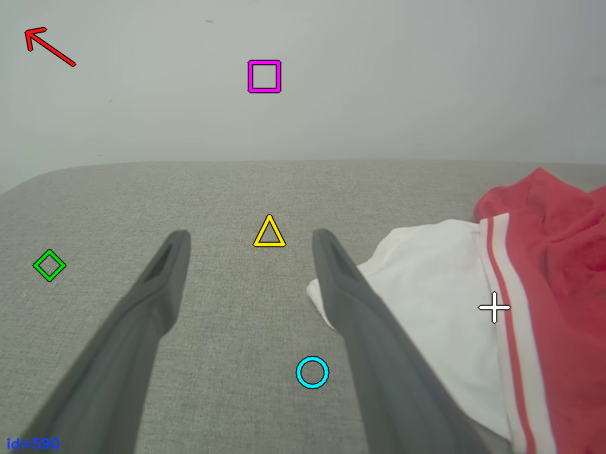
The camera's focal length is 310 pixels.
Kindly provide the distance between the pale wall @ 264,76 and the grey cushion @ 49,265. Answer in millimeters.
440
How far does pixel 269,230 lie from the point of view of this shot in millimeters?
274
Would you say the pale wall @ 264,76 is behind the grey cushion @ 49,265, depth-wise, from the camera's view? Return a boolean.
true
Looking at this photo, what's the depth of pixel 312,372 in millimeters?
177
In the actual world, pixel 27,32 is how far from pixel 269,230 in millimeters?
596
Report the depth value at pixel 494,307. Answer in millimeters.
206
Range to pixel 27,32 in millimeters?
452
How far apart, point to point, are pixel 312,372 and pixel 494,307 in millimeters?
122
